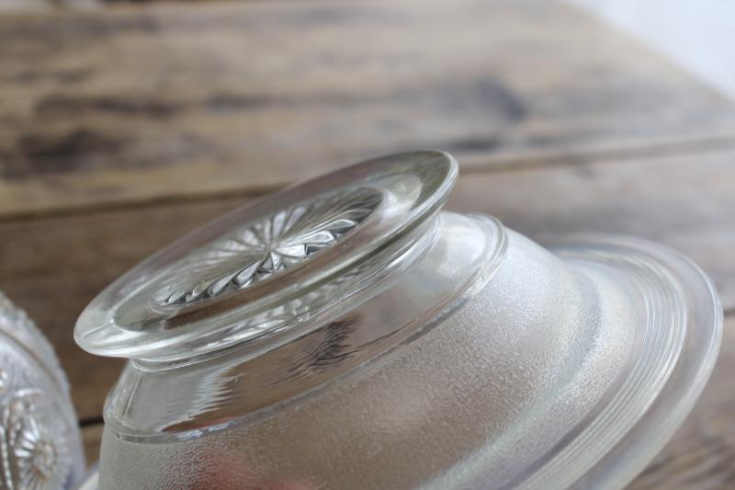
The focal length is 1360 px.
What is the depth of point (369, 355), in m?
0.249
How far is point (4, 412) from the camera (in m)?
0.313
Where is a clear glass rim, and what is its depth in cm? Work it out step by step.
Position in the image: (171, 330)
Edges: (83, 347), (455, 167)
Size in the image = √((455 − 83)² + (347 − 167)²) = 413 px
Real size ≈ 8.0 cm
Depth = focal length × real size / size in the image = 1360 × 8.0 / 413 = 26.3 cm
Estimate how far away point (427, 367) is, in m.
0.249
